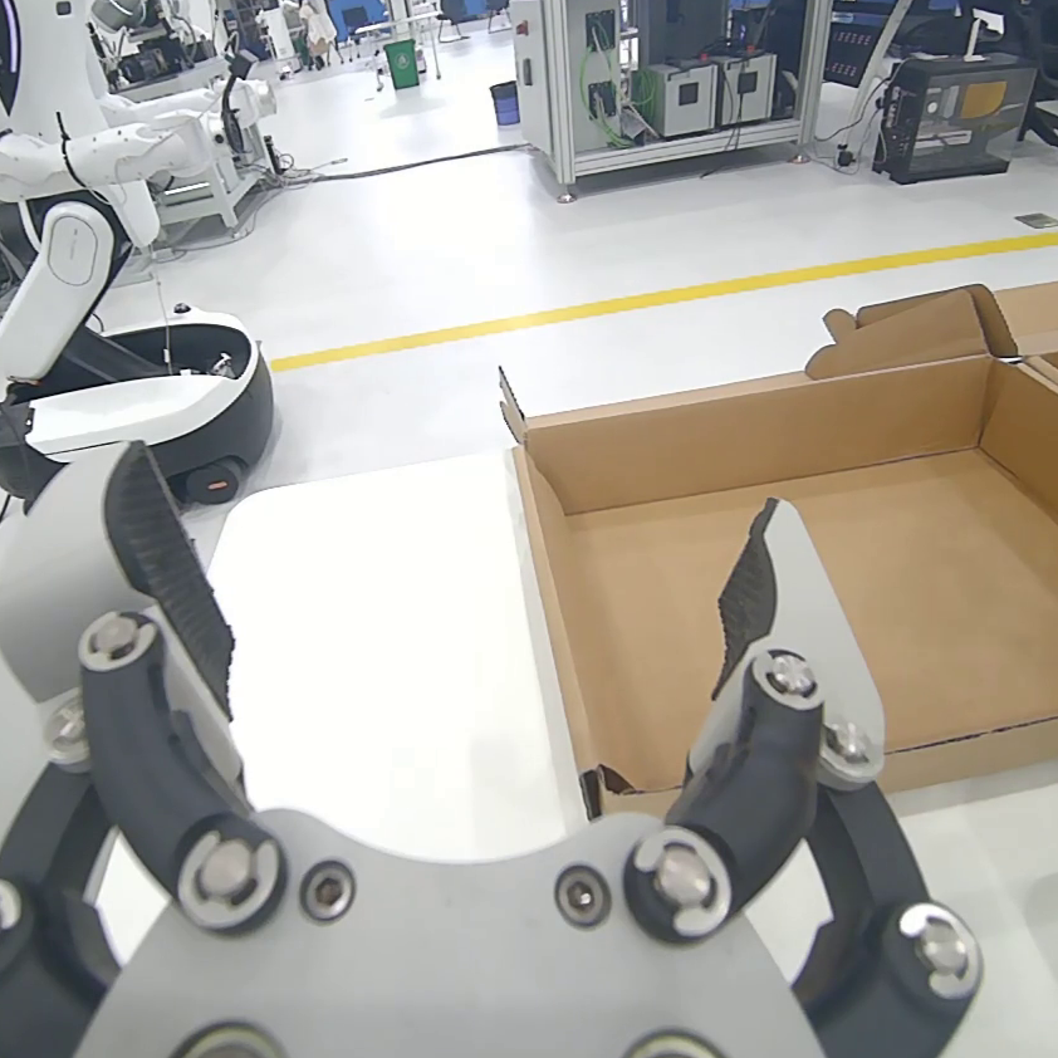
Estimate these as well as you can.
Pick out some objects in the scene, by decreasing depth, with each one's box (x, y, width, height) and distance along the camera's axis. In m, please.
green trash bin: [383, 39, 37, 51]; 5.185 m
blue trash bin: [490, 82, 30, 45]; 4.081 m

